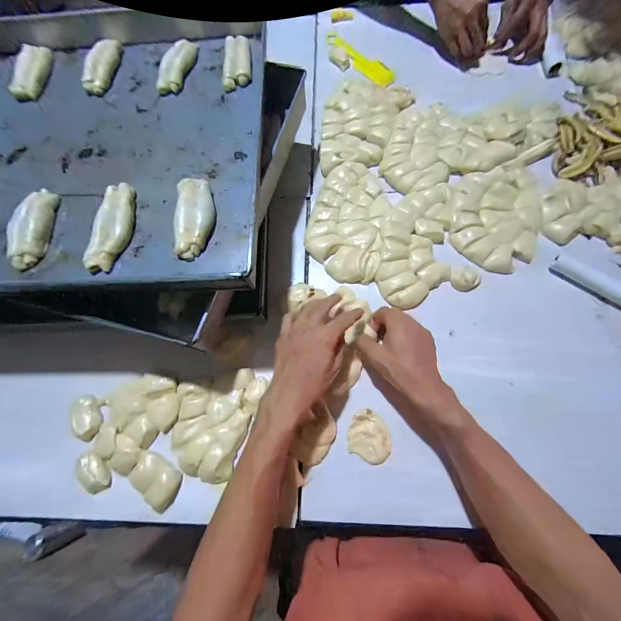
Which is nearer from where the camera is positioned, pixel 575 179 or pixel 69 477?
pixel 69 477

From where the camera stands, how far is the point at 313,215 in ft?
1.624

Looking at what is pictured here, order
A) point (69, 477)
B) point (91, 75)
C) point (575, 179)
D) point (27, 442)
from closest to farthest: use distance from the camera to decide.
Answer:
point (27, 442) → point (69, 477) → point (91, 75) → point (575, 179)

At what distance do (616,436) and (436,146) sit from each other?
21.03 inches

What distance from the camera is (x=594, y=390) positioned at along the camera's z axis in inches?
18.13

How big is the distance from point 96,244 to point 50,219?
0.287 ft

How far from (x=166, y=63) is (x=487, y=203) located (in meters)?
0.538

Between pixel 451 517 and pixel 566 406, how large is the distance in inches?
12.00

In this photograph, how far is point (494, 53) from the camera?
58.6cm

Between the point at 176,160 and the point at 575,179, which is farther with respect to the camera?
the point at 575,179

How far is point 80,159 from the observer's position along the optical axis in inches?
16.23

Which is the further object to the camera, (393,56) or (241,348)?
(393,56)

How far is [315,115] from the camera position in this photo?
0.578m

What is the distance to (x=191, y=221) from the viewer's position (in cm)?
35.0

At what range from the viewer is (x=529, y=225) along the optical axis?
46.5 centimetres

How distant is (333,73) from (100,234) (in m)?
0.558

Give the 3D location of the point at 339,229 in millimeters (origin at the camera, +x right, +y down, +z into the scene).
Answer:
(47, -133, 484)

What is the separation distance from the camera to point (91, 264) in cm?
34.3

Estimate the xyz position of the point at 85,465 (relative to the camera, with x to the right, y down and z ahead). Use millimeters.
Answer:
(-291, 200, 382)

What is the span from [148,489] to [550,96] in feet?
2.999

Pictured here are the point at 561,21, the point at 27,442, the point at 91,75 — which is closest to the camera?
the point at 27,442

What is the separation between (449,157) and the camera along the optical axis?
0.501 metres

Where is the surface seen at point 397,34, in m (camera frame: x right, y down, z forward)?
(0.182, -0.581, 0.621)
